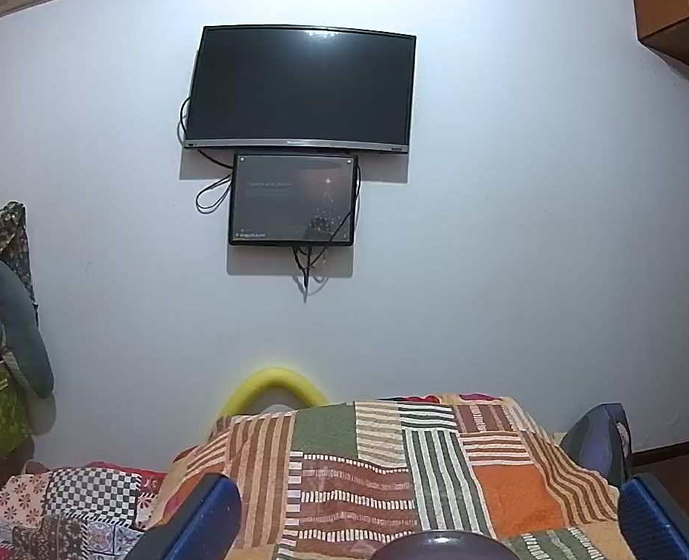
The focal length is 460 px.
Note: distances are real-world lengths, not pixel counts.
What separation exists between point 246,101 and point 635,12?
175.1 cm

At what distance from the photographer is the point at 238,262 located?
1458 millimetres

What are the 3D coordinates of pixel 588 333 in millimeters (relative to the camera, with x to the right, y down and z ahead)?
(958, 194, 1607)

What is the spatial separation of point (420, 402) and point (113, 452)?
122.2 centimetres

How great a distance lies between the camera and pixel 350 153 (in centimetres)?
141.8

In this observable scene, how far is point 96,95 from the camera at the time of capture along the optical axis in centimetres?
136.5

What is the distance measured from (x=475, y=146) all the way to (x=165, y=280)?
1.142 meters

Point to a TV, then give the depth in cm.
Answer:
(301,91), 137.4 cm

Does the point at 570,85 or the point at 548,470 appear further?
the point at 570,85

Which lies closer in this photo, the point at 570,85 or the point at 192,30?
the point at 192,30

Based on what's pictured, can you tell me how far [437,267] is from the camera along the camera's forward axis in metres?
1.527

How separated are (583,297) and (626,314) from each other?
0.810 feet

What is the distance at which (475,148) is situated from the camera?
4.977 ft

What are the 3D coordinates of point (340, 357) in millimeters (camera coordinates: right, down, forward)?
(-14, 255, 1511)

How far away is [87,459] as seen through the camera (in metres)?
1.428

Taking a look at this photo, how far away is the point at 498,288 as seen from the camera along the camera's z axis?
155.3cm

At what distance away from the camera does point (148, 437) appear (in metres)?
1.451

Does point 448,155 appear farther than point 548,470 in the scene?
Yes

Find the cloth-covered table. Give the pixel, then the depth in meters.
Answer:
[401, 462], 0.697 meters
